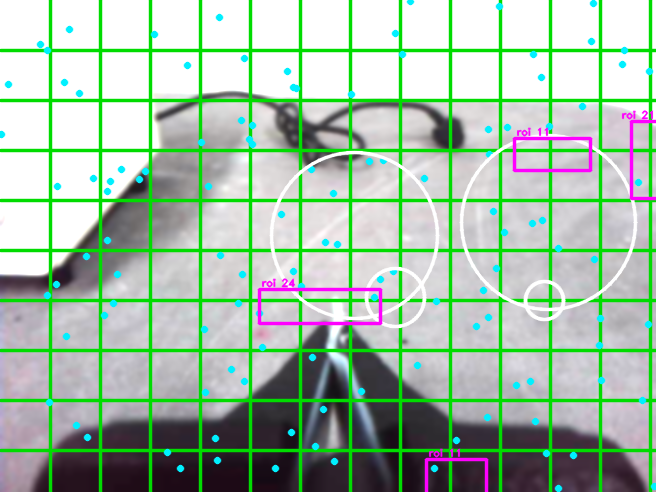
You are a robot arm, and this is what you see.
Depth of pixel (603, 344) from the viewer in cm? 28.2 centimeters
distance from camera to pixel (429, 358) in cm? 27.3 centimeters
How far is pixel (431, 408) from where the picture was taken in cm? 8.5 centimeters
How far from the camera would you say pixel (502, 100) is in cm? 69.6 centimeters
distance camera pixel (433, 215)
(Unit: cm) 41.4 centimeters
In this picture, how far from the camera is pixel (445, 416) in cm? 8.3 centimeters
